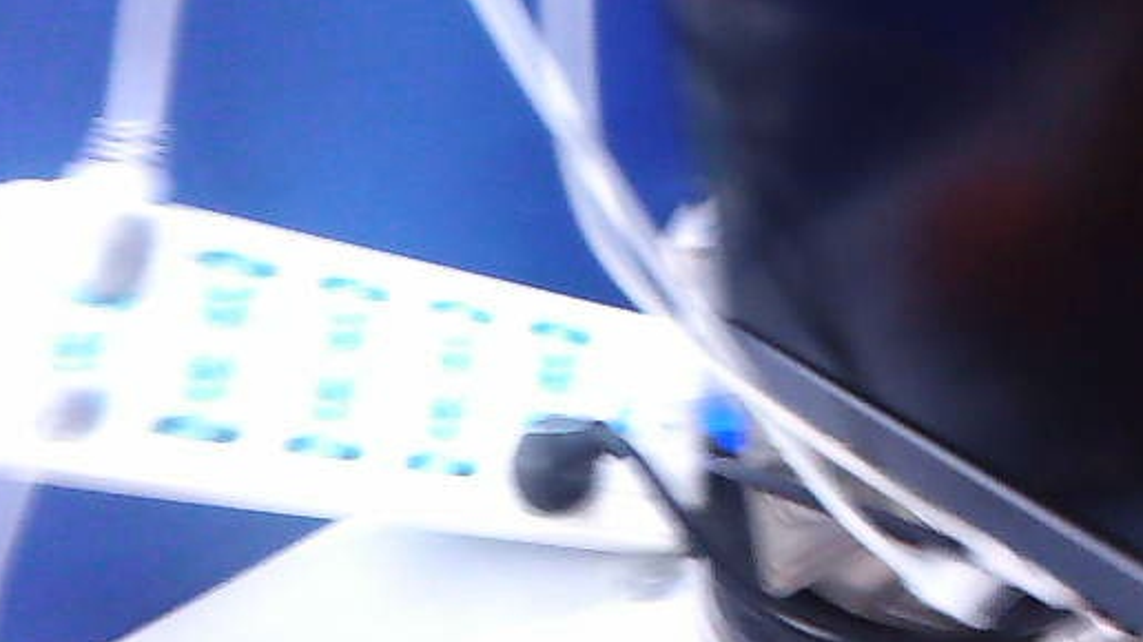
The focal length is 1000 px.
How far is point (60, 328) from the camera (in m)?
0.343
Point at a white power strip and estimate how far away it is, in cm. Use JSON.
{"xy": [231, 361], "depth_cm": 36.6}
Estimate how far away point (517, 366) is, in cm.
41.8
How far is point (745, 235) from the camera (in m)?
0.221
